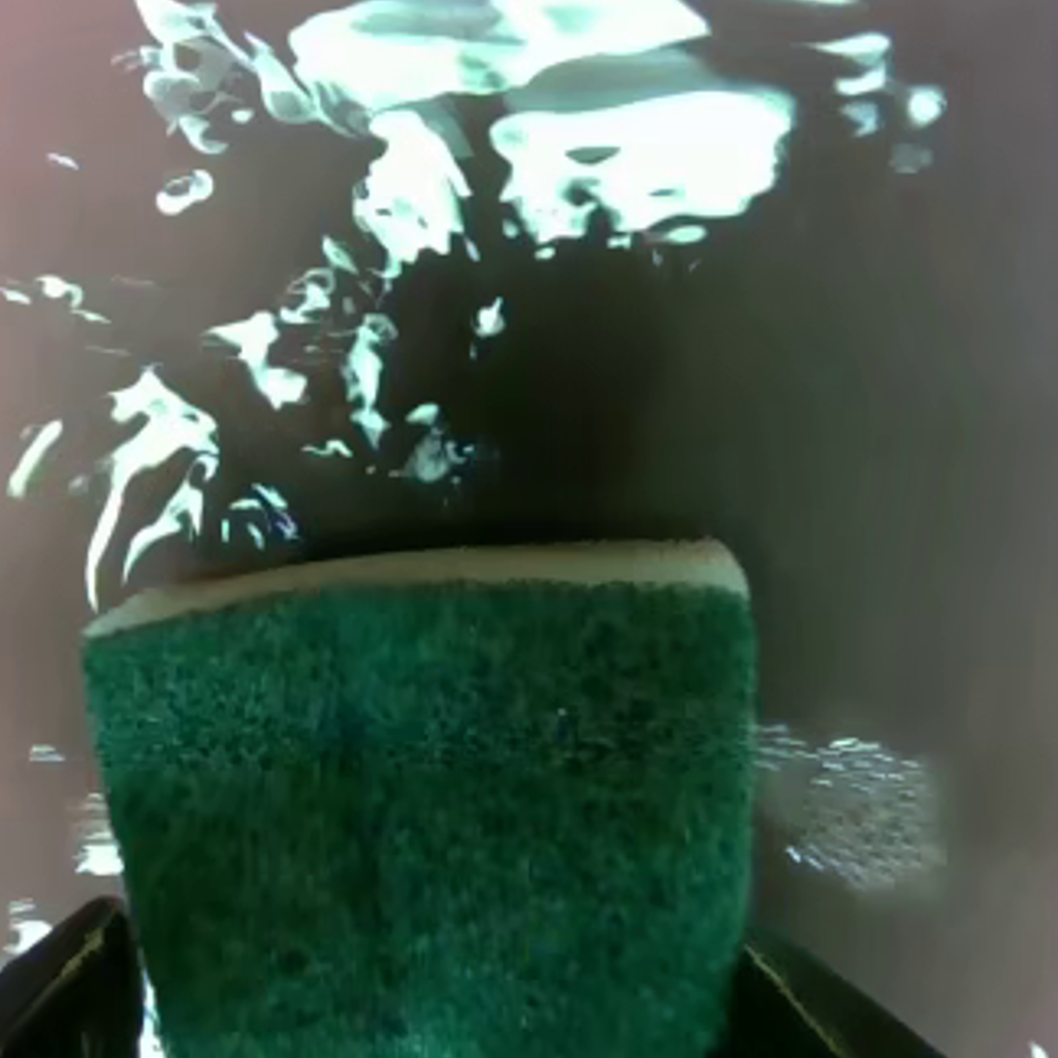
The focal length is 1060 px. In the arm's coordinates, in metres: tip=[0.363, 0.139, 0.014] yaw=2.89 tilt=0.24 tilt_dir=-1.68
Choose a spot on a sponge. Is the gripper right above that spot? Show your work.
Sponge: pixel (419, 736)
Where the gripper would land: (412, 959)
Gap right in the picture ≈ 0.001 m
Gap up in the picture ≈ 0.024 m
Picture right, in the arm's axes = (cos(yaw), sin(yaw)) = (cos(2.89), sin(2.89)) = (-0.969, 0.249)
Picture up, in the arm's axes = (-sin(yaw), cos(yaw)) = (-0.249, -0.969)
Move = gap right × picture right + gap up × picture up = 0.001 × (-0.969, 0.249) + 0.024 × (-0.249, -0.969) = (-0.007, -0.023) m
New position = tip + move = (0.363, 0.139) + (-0.007, -0.023) = (0.356, 0.116) m
Distance to move = √((-0.007)² + (-0.023)²) = 0.024 m
Lined up (within 0.02 m)? 0.024 ≥ 0.02, so no
